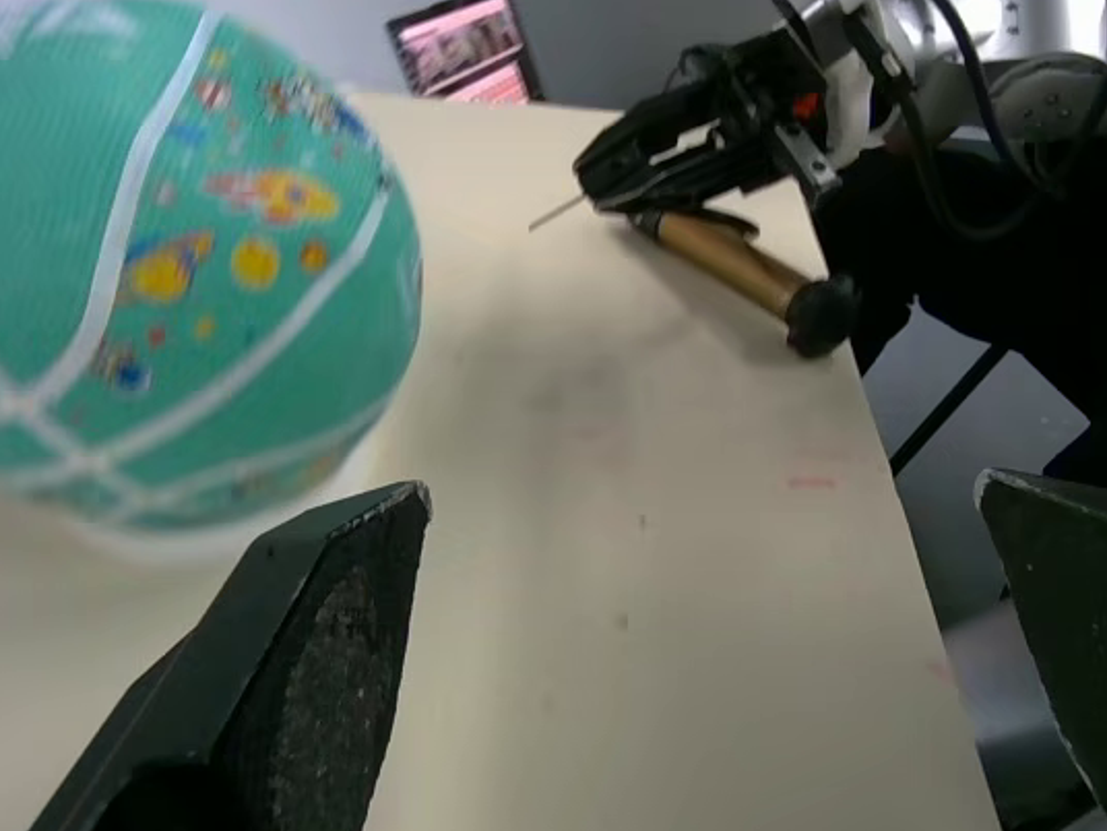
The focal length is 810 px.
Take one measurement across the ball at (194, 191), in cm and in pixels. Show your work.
Physical size ≈ 15.7 cm
Endpoints: (194, 7), (194, 526)
Apparent size = 526 - 7 = 519 px
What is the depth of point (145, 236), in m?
0.20
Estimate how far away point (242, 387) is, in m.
0.23
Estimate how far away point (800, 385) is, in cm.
39.9
